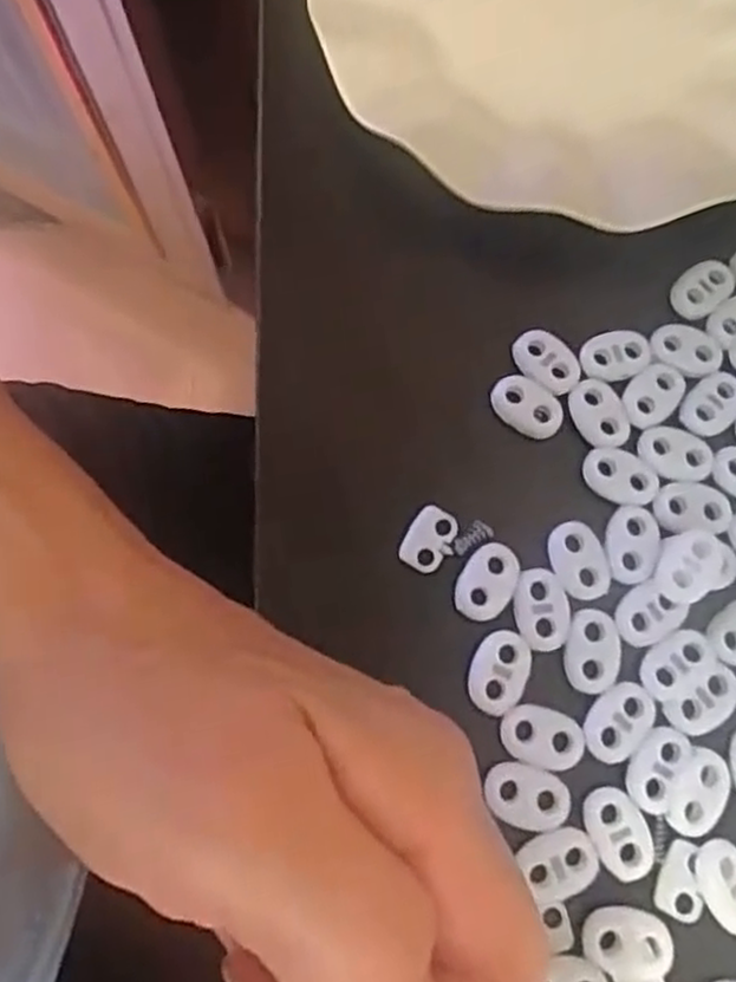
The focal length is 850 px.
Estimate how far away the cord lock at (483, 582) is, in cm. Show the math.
Endpoints: (507, 546), (467, 618)
Real size ≈ 2.3 cm
Size in pixels = √((507 - 467)² + (618 - 546)²) = 82 px
Depth = focal length × real size / size in pixels = 850 × 2.3 / 82 = 23.8 cm
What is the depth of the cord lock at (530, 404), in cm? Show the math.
Endpoints: (495, 386), (560, 428)
Real size ≈ 2.4 cm
Size in pixels = √((560 - 495)² + (428 - 386)²) = 77 px
Depth = focal length × real size / size in pixels = 850 × 2.4 / 77 = 26.5 cm
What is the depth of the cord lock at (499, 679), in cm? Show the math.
Endpoints: (499, 630), (499, 718)
Real size ≈ 2.4 cm
Size in pixels = 718 - 630 = 88 px
Depth = focal length × real size / size in pixels = 850 × 2.4 / 88 = 23.2 cm
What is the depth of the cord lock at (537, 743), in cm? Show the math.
Endpoints: (500, 738), (584, 738)
Real size ≈ 2.3 cm
Size in pixels = 584 - 500 = 84 px
Depth = focal length × real size / size in pixels = 850 × 2.3 / 84 = 23.3 cm
